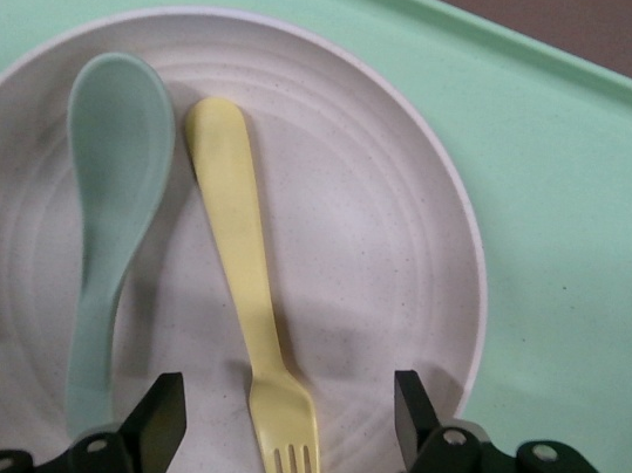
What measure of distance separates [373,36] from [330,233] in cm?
7.6

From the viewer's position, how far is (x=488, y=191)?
0.566 ft

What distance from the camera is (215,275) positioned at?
18.0 cm

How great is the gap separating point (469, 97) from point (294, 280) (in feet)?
0.317

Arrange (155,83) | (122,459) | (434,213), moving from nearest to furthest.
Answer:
(122,459), (155,83), (434,213)

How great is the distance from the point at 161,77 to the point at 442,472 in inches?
5.90

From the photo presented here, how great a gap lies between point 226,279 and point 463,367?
9.6 centimetres

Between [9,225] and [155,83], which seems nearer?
[155,83]

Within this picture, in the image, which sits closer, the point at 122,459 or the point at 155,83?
the point at 122,459

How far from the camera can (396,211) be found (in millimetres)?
174

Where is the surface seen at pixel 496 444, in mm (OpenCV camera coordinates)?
(74, 86, 187)

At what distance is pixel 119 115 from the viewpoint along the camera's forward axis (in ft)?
0.511

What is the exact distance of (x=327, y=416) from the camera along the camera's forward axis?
0.613 ft

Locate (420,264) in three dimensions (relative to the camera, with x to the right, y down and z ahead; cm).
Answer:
(4.1, 1.1, 17.7)

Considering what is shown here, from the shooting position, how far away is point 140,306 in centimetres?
18.2

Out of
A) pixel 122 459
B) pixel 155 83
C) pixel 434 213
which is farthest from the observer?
pixel 434 213

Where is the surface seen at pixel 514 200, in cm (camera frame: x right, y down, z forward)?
(7.6, -1.4, 17.3)

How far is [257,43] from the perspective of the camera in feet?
0.519

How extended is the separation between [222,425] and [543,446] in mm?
128

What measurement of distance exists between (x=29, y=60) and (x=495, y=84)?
16.5 cm

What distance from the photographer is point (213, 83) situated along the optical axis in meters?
0.165

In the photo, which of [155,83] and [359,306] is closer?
[155,83]

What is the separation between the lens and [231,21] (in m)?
0.152
